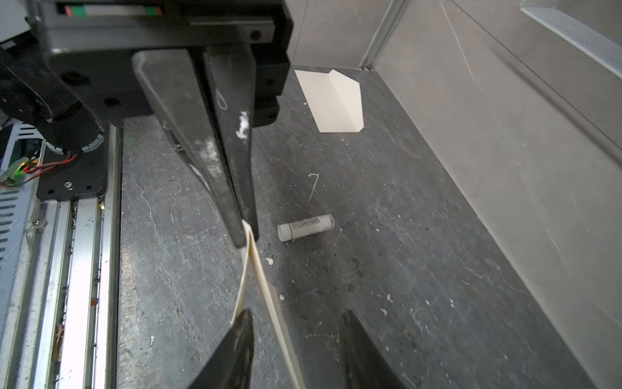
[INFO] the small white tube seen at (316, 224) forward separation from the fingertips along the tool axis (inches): 9.4
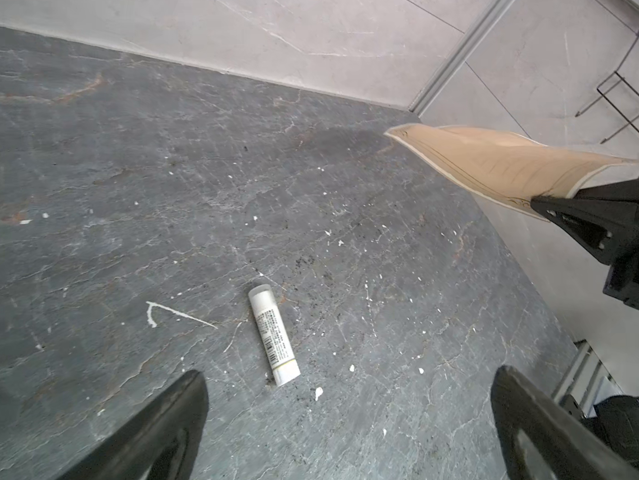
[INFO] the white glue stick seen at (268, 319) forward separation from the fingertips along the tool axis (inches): 7.1
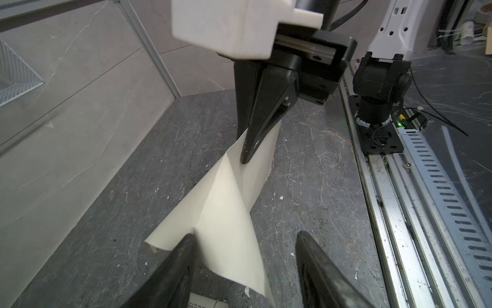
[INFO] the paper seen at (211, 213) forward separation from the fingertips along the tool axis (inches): 0.5
